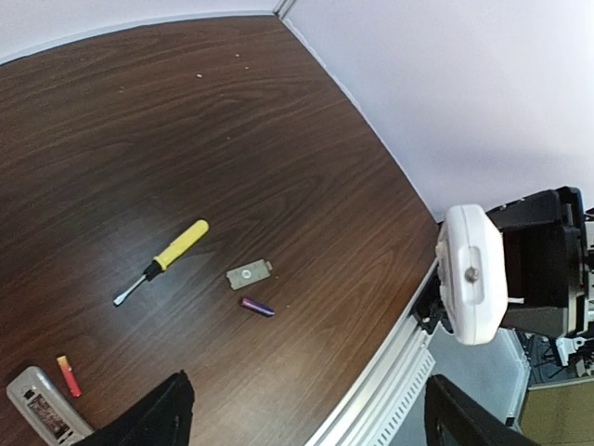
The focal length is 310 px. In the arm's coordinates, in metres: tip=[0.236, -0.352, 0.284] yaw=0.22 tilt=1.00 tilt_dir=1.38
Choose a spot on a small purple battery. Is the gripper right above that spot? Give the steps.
Small purple battery: at (246, 302)
Spot straight below the gripper: (174, 372)
Gap right in the picture ≈ 0.078 m
Gap up in the picture ≈ 0.094 m
Picture right, in the arm's axes = (cos(yaw), sin(yaw)) = (cos(0.22), sin(0.22)) = (0.976, 0.218)
Picture up, in the arm's axes = (-sin(yaw), cos(yaw)) = (-0.218, 0.976)
Move = gap right · picture right + gap up · picture up = 0.078 · (0.976, 0.218) + 0.094 · (-0.218, 0.976) = (0.056, 0.109) m
New position = tip + move = (0.236, -0.352) + (0.056, 0.109) = (0.292, -0.243) m
Distance to move = √(0.056² + 0.109²) = 0.123 m
Lined up (within 0.02 m)? 0.123 ≥ 0.02, so no
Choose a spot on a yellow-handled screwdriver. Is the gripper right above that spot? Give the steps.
Yellow-handled screwdriver: at (192, 234)
Spot straight below the gripper: (174, 372)
Gap right in the picture ≈ -0.003 m
Gap up in the picture ≈ 0.161 m
Picture right, in the arm's axes = (cos(yaw), sin(yaw)) = (cos(0.22), sin(0.22)) = (0.976, 0.218)
Picture up, in the arm's axes = (-sin(yaw), cos(yaw)) = (-0.218, 0.976)
Move = gap right · picture right + gap up · picture up = -0.003 · (0.976, 0.218) + 0.161 · (-0.218, 0.976) = (-0.038, 0.156) m
New position = tip + move = (0.236, -0.352) + (-0.038, 0.156) = (0.198, -0.196) m
Distance to move = √((-0.038)² + 0.156²) = 0.161 m
Lined up (within 0.02 m)? 0.161 ≥ 0.02, so no
